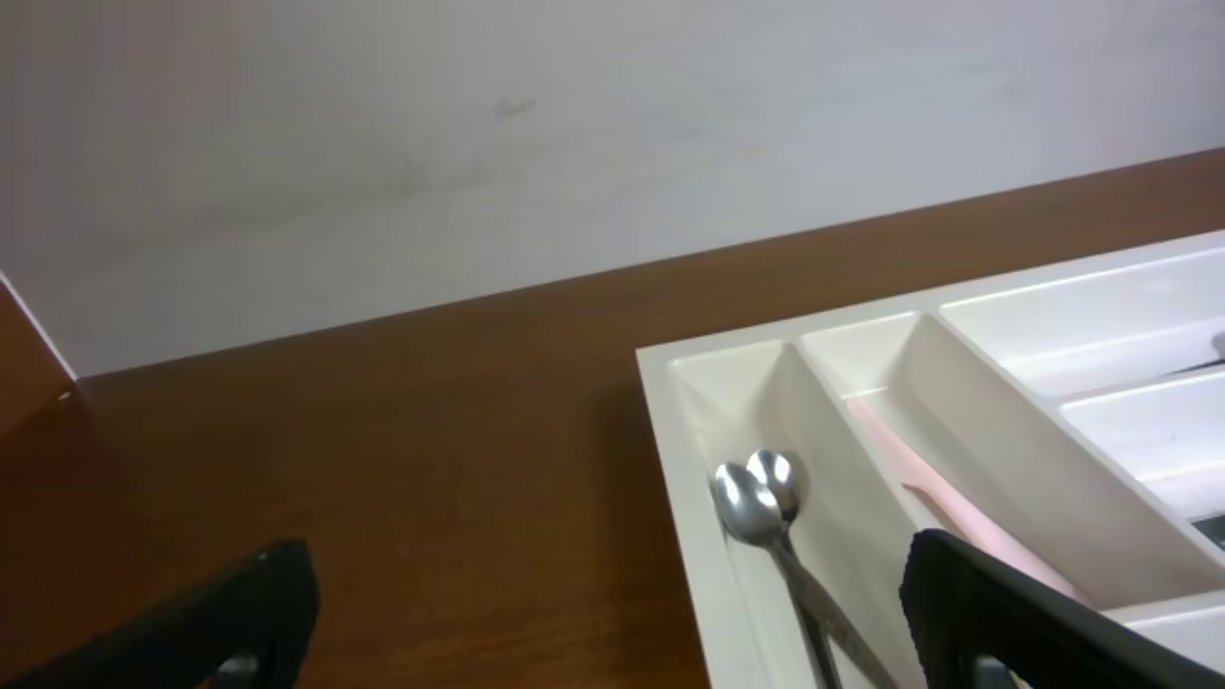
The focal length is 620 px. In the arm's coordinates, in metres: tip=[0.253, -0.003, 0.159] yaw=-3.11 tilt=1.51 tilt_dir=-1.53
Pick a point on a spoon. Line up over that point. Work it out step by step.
Spoon: pixel (747, 504)
Spot straight below the gripper: below the picture
Gap right in the picture ≈ 0.038 m
Gap up in the picture ≈ 0.161 m
Picture right, in the arm's axes = (cos(yaw), sin(yaw)) = (cos(-3.11), sin(-3.11)) = (-1.000, -0.032)
Picture up, in the arm's axes = (-sin(yaw), cos(yaw)) = (0.032, -1.000)
Move = gap right * picture right + gap up * picture up = 0.038 * (-1.000, -0.032) + 0.161 * (0.032, -1.000) = (-0.033, -0.162) m
Target = tip + move = (0.253, -0.003) + (-0.033, -0.162) = (0.220, -0.165) m
Distance to move = sqrt((-0.033)^2 + (-0.162)^2) = 0.165 m
Lined up before moving (within 0.02 m)? 0.165 >= 0.02, so no
